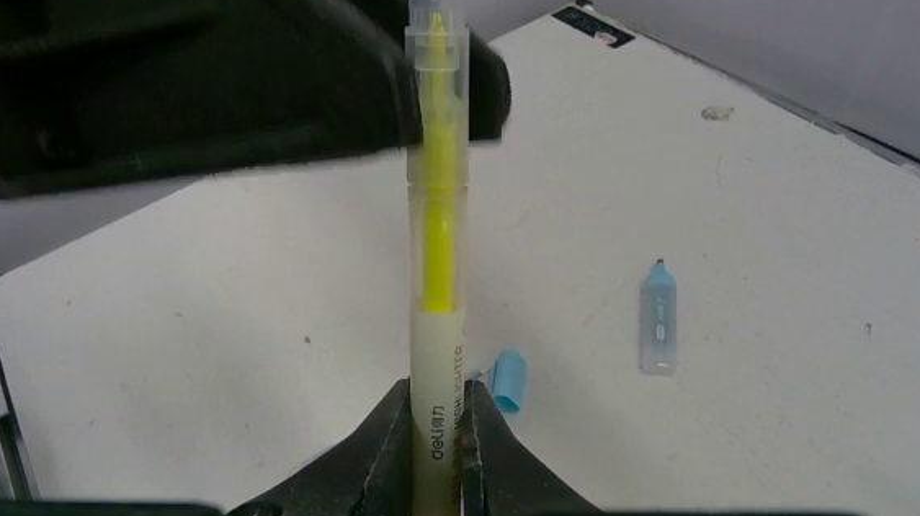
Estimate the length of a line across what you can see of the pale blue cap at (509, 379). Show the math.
Actual span ≈ 4.4 cm
Endpoints: (509, 348), (509, 412)
Apparent span = 412 - 348 = 64 px
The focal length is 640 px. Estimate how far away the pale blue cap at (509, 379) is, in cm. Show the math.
Depth = focal length · actual span / apparent span = 640 · 4.4 / 64 = 44.0 cm
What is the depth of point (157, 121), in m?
0.107
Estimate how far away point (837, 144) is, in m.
0.568
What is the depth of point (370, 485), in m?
0.086
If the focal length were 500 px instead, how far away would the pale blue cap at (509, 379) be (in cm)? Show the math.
Depth = focal length · actual span / apparent span = 500 · 4.4 / 64 = 34.4 cm
